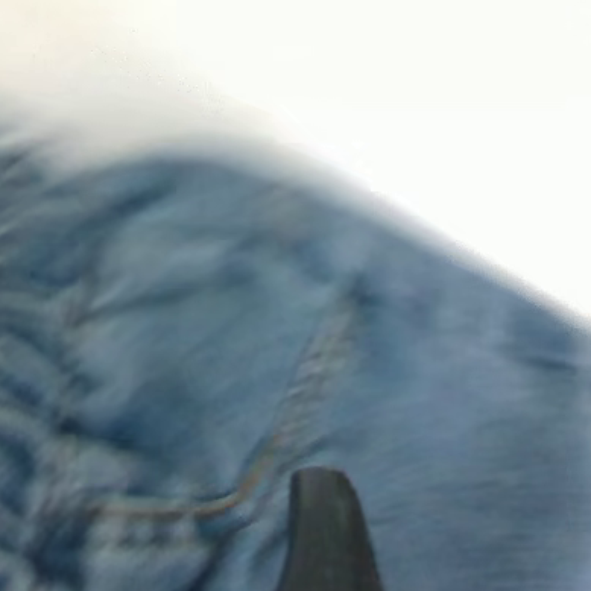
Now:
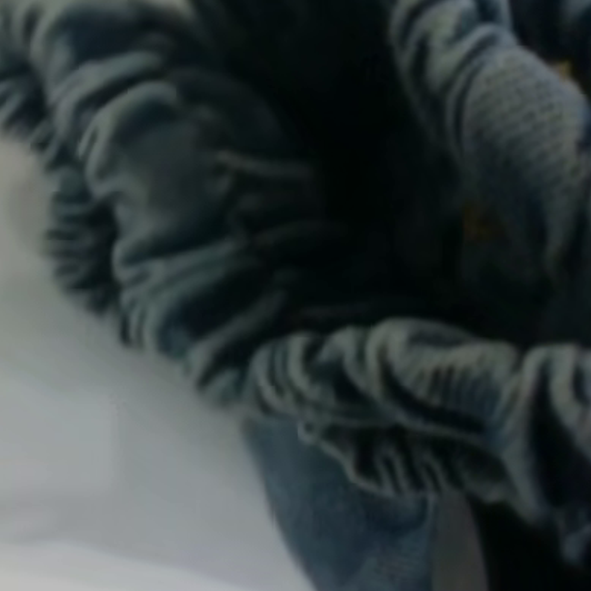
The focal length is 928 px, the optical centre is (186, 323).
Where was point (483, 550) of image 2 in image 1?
on the gripper
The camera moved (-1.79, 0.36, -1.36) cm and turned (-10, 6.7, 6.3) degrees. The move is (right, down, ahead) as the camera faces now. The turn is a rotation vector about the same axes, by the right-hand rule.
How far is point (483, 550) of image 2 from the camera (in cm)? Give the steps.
In image 1: it moves with the camera, so can't triangulate
Depth by eye ≈ 10.1 cm
